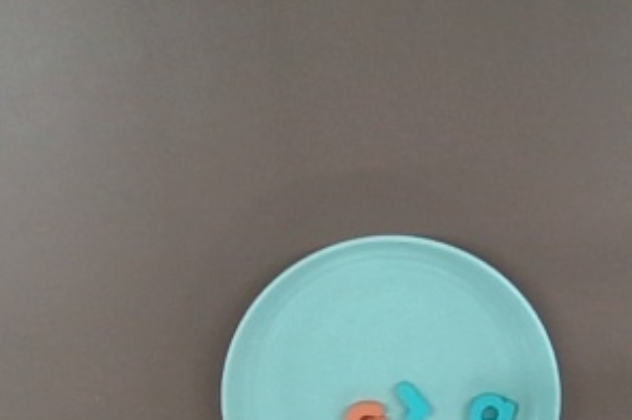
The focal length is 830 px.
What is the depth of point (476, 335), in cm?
49.6
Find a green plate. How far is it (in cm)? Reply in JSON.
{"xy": [375, 313], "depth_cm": 49.9}
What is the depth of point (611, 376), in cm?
50.2
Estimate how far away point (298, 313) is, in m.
0.499
